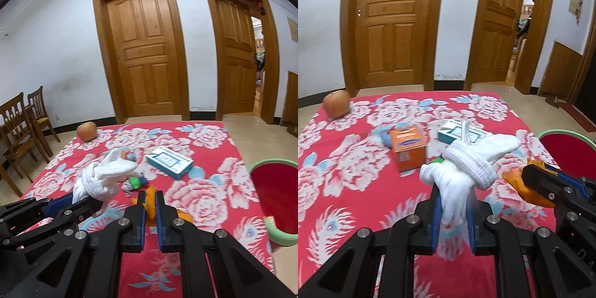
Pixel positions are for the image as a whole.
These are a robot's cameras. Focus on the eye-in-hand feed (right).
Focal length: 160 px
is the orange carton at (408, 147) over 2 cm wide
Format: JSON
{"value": true}

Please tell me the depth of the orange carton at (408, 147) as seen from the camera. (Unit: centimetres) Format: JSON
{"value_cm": 20.7}

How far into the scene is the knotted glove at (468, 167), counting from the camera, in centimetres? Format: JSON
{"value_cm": 10.3}

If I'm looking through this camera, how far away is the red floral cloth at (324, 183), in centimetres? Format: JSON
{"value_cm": 18.6}

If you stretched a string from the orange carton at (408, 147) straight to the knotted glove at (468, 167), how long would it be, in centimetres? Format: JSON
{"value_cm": 12.6}

